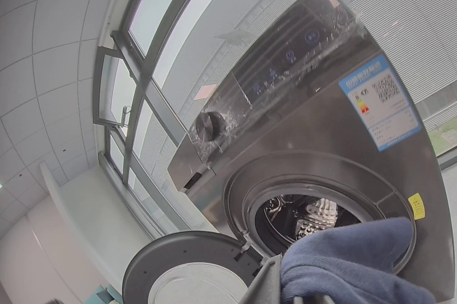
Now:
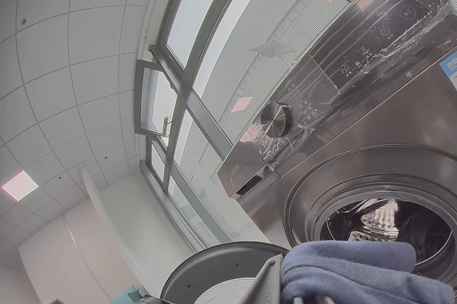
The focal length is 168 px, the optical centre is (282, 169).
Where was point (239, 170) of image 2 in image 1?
[183, 167]
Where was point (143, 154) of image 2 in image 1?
[102, 145]
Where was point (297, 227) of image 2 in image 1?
[237, 217]
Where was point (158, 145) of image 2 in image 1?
[117, 135]
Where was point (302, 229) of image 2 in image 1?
[241, 218]
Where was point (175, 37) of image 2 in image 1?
[138, 23]
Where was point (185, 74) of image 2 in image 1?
[145, 62]
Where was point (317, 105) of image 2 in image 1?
[236, 116]
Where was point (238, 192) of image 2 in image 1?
[185, 186]
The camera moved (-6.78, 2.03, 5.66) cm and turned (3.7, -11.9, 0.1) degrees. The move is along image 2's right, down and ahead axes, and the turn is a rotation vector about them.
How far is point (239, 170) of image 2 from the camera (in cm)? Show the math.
In image 1: (183, 167)
Lens distortion: too large to triangulate
Estimated depth ≈ 38.9 cm
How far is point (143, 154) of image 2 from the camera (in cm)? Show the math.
In image 1: (102, 145)
Lens distortion: too large to triangulate
Estimated depth ≈ 310.0 cm
